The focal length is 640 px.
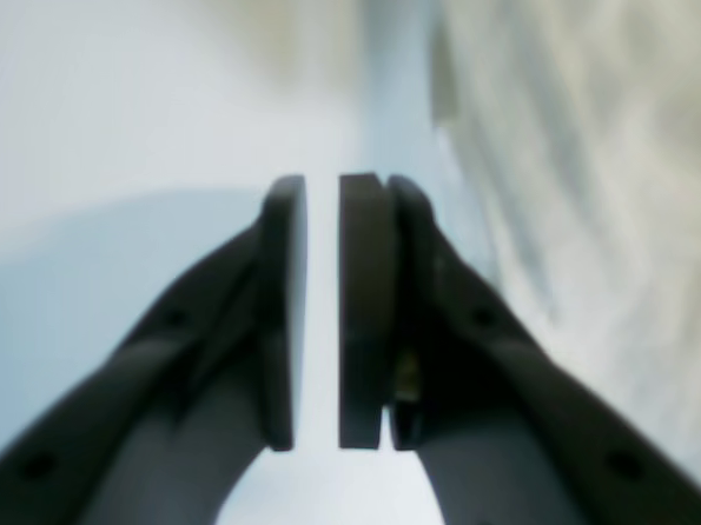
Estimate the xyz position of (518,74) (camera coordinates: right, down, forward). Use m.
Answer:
(0.034, -0.038, 0.131)

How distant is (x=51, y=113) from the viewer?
5.41 inches

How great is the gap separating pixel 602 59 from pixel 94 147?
0.109m

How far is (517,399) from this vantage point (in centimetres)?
7.3

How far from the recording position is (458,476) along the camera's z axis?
92 mm

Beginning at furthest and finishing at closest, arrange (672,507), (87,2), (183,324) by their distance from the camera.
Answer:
(87,2) → (183,324) → (672,507)

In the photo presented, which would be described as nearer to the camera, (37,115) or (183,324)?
(183,324)

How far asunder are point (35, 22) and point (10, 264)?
0.056 m

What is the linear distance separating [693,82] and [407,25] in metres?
0.059

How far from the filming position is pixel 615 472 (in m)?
0.063

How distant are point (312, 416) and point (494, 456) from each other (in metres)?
0.090

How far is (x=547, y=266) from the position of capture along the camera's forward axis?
0.145m

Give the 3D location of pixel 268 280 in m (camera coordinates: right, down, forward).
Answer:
(-0.012, 0.003, 0.091)

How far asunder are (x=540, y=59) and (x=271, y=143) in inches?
2.29

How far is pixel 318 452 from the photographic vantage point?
16.7 cm

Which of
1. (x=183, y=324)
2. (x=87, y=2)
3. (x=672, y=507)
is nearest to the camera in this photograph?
(x=672, y=507)

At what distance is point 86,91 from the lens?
13.5cm

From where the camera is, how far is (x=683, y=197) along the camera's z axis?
0.457 feet

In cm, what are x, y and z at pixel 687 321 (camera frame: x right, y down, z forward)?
(7.8, 1.4, 15.1)

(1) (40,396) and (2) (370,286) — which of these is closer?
(2) (370,286)

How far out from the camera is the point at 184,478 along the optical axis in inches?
3.22

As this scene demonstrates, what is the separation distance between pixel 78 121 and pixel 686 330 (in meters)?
0.146
